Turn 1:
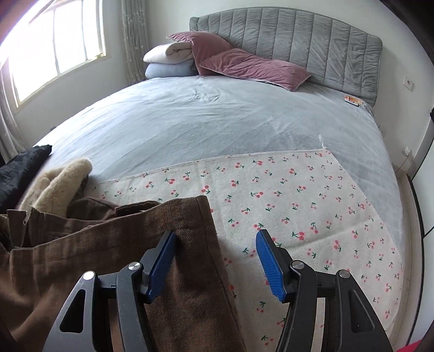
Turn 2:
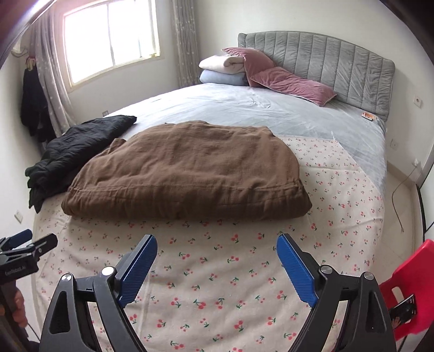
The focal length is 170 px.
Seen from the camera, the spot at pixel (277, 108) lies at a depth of 827 mm.
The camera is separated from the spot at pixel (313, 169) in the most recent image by 421 mm.
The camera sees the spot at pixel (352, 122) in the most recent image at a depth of 754 mm.
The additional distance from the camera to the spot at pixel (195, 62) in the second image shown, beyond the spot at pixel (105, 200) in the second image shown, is 1789 mm.
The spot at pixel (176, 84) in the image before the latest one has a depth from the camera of 862 mm.
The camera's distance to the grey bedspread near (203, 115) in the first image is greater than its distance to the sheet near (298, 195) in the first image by 213 mm.
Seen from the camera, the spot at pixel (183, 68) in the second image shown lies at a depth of 2040 mm.
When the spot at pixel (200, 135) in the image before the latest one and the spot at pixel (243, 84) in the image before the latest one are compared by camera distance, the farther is the spot at pixel (243, 84) in the image before the latest one.
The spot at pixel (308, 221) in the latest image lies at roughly 304 mm from the camera.
